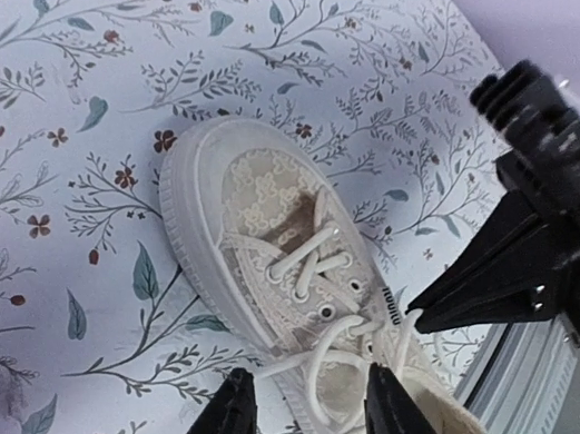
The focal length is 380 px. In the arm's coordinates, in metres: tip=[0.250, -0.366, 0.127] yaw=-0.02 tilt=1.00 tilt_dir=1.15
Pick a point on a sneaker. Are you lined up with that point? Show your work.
Sneaker: pixel (248, 208)
Spot straight below the gripper: (200, 367)
Offset right in the picture ≈ 0.010 m
Offset up in the picture ≈ 0.083 m
Picture right, in the arm's axes = (cos(yaw), sin(yaw)) = (cos(-0.02), sin(-0.02)) = (1.000, -0.020)
Picture up, in the arm's axes = (-sin(yaw), cos(yaw)) = (0.020, 1.000)
Move = offset right * picture right + offset up * picture up = 0.010 * (1.000, -0.020) + 0.083 * (0.020, 1.000) = (0.012, 0.083) m
Goal = tip + move = (0.250, -0.366) + (0.012, 0.083) = (0.262, -0.283) m
Distance to move = sqrt(0.012^2 + 0.083^2) = 0.084 m
Lined up (within 0.02 m)? 0.084 >= 0.02, so no
